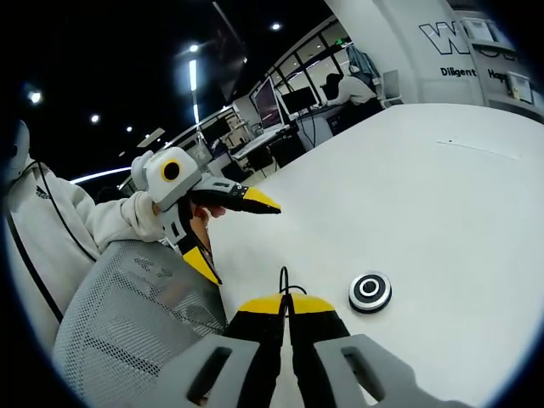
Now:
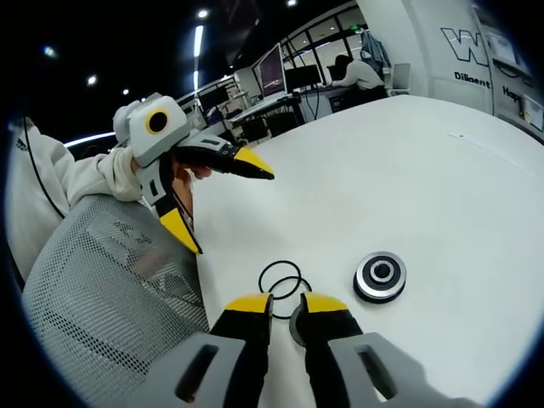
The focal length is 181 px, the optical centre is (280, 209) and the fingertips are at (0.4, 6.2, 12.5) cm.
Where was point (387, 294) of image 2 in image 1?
[374, 305]
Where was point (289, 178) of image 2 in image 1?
[294, 210]
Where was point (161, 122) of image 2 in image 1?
[174, 171]
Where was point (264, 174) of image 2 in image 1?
[272, 210]
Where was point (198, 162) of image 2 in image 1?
[213, 203]
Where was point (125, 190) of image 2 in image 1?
[149, 233]
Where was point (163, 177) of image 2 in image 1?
[182, 219]
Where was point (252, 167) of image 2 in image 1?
[260, 205]
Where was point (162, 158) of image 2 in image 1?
[180, 202]
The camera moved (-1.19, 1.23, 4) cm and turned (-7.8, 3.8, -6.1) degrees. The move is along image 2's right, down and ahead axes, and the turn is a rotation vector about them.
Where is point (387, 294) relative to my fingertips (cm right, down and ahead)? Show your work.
In image 1: (374, 305)
Lens distortion: too large to triangulate
Depth ≈ 10.3 cm
Right of the camera ≈ 7.7 cm
Down from the camera ≈ 6.2 cm
Offset = (right, down, depth) - fingertips = (7.7, 6.2, 10.3) - (0.4, 6.2, 12.5) = (7.3, 0.0, -2.2) cm
Is that point where the fingertips would close? no
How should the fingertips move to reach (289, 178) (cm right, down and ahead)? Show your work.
In image 1: (294, 210)
Lens distortion: small
Without the rotation = (294, 210) rotated by (7.8, -3.8, 6.1) degrees = (283, 186)
Parallax in y = 186 - 178 = 8 px, too small to triangulate
Depth ≈ 31.6 cm
Right of the camera ≈ 1.7 cm
Down from the camera ≈ -5.5 cm
Offset = (right, down, depth) - fingertips = (1.7, -5.5, 31.6) - (0.4, 6.2, 12.5) = (1.3, -11.7, 19.1) cm
Is that point where the fingertips would close? no
